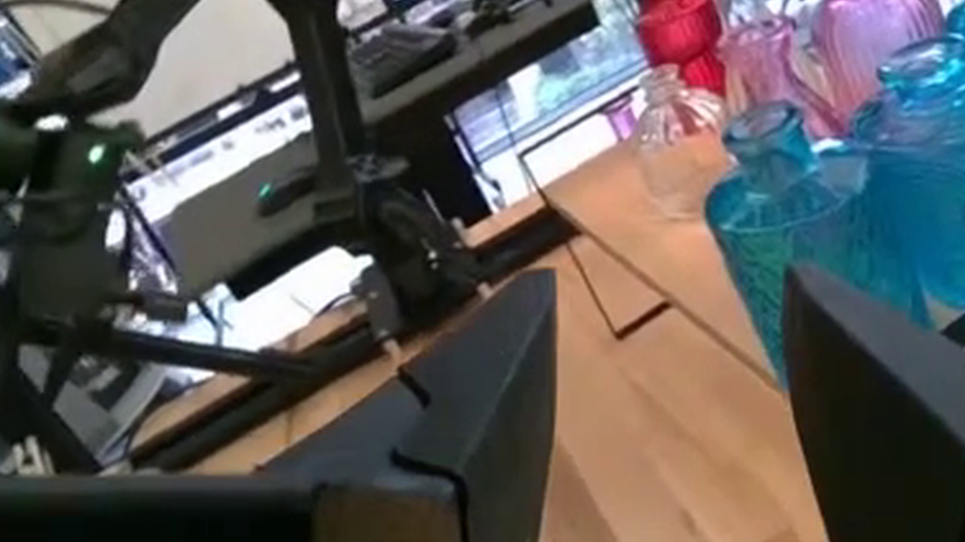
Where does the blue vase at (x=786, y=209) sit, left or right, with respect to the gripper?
My answer: right.
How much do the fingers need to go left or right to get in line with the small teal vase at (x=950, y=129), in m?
Something like 0.110 m to the right.
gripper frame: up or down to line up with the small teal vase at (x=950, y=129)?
Go down.
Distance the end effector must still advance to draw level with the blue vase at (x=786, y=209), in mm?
Looks like 163 mm.
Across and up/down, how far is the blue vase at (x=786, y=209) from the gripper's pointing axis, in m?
It's 0.054 m to the right and 0.060 m down in the gripper's frame.
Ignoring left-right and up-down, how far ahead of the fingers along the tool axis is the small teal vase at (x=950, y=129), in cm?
About 17.4 cm, forward only.
